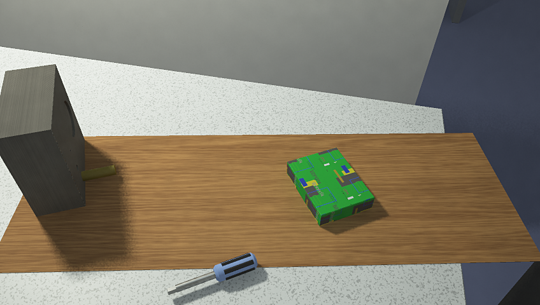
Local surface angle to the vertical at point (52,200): 0 deg
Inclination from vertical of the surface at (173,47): 0 deg
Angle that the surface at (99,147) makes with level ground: 0 deg
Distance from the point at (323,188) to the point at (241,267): 16.1 cm
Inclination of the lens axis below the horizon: 44 deg
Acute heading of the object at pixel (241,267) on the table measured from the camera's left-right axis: 24 deg
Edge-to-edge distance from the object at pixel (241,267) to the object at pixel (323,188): 10.1 cm
